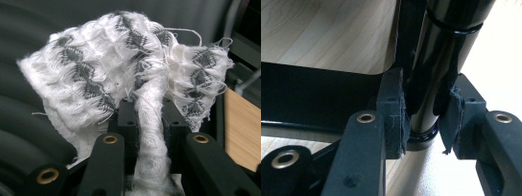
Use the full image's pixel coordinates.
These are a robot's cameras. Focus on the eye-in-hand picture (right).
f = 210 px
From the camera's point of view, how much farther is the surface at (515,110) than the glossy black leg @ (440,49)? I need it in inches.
The surface at (515,110) is 2.7 in farther back.
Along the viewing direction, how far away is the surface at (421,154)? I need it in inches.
Close to 4.4 in.
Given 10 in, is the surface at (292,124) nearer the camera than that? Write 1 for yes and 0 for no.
1
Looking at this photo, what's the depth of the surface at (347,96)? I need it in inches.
Depth: 4.5 in.
